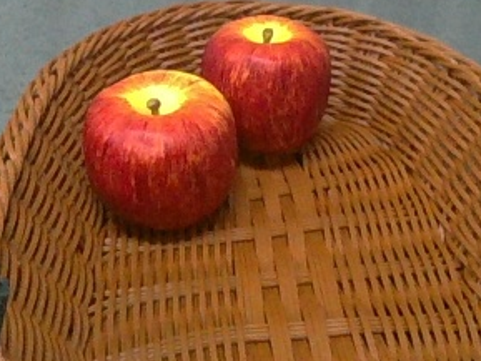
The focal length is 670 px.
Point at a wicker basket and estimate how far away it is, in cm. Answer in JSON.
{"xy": [347, 336], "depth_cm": 26.3}
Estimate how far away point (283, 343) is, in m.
0.260
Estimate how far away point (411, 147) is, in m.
0.361
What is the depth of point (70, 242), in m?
0.286
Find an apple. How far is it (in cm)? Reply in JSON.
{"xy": [158, 128], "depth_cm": 28.1}
